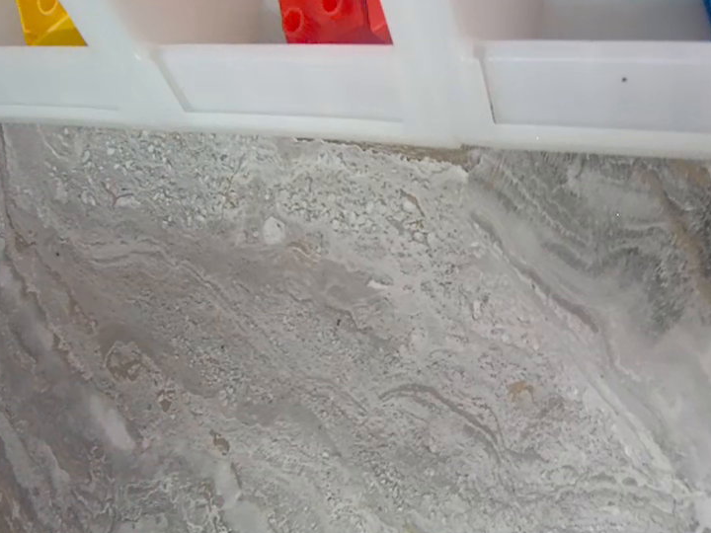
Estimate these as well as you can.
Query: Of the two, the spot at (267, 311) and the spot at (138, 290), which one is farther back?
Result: spot at (138, 290)
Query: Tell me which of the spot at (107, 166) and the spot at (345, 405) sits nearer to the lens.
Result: spot at (345, 405)
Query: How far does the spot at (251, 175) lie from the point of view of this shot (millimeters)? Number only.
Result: 295
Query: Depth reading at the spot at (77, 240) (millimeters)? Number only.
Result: 352
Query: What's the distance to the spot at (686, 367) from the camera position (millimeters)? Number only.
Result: 181
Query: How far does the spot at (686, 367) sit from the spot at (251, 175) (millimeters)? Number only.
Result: 186
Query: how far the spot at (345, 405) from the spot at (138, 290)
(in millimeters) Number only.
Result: 116
